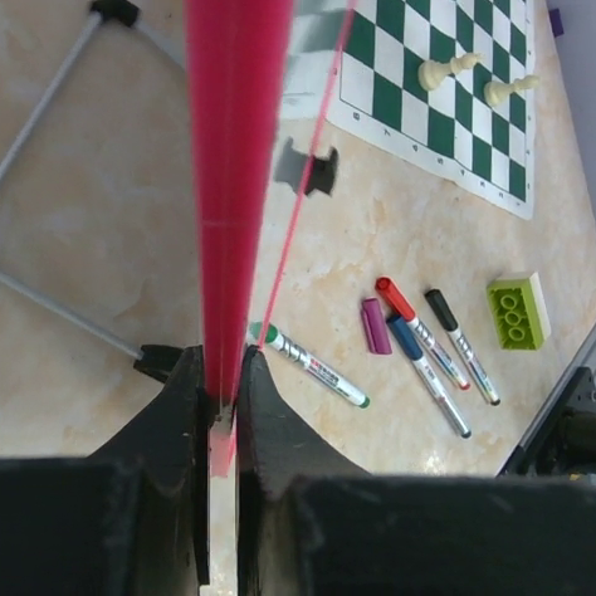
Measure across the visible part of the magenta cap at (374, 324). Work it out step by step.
Actual span ≈ 4.0 cm
Edge pixels: (368, 298), (381, 353)
Span in the image = √((381 - 368)² + (353 - 298)²) = 57 px
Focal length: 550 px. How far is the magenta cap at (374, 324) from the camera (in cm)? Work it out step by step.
Depth = focal length × actual span / span in the image = 550 × 4.0 / 57 = 38.6 cm
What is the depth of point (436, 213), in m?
0.452
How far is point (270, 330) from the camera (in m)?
0.320
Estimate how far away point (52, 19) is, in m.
0.253
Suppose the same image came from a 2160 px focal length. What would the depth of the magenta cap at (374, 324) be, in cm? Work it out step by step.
Depth = focal length × actual span / span in the image = 2160 × 4.0 / 57 = 151.6 cm
